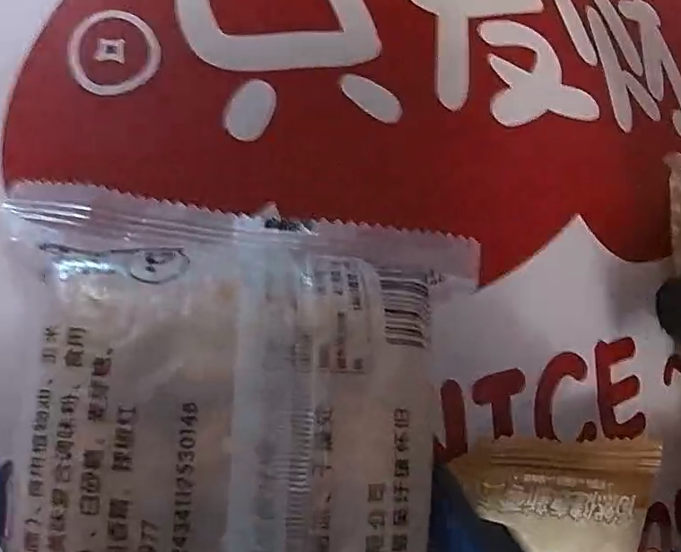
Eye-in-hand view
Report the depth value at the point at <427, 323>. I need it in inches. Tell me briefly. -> Roughly 4.0 inches from the viewpoint.
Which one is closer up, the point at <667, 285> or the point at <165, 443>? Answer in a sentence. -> It looks like the point at <165, 443> is nearer.
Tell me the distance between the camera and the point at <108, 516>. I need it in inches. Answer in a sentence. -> That's 2.8 inches.
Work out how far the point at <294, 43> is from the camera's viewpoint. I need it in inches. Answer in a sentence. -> That's 5.9 inches.
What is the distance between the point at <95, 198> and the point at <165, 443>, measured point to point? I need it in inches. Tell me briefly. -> Roughly 2.9 inches.
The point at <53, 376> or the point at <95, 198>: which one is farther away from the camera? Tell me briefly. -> Farther: the point at <95, 198>
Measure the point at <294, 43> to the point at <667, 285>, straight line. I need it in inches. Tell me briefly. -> Roughly 5.3 inches in a straight line.
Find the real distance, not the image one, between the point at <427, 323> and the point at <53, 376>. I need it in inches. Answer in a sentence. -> It comes to 2.6 inches.
